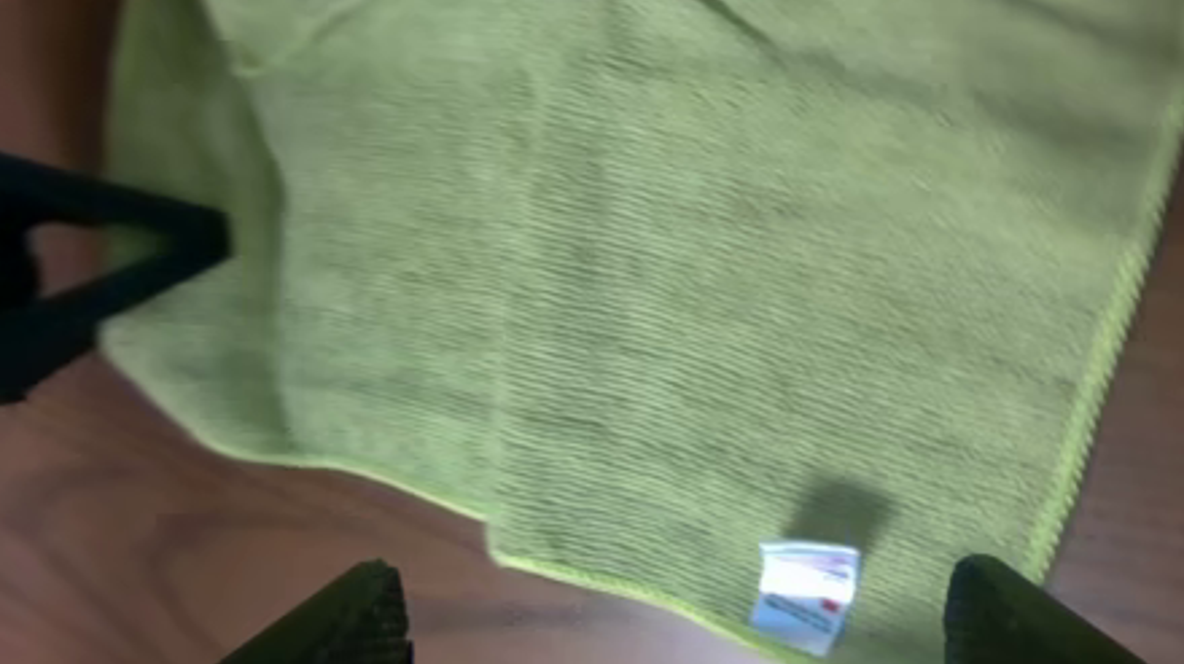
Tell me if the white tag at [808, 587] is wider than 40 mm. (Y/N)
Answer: N
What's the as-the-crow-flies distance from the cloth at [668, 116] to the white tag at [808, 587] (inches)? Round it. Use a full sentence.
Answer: Going straight from the cloth at [668, 116] to the white tag at [808, 587] covers 5 in.
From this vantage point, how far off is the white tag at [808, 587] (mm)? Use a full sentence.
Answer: Looking through the camera, the white tag at [808, 587] is about 207 mm away.
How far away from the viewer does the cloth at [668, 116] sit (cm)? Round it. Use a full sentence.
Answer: Along the camera's viewing axis, the cloth at [668, 116] is 21 cm out.
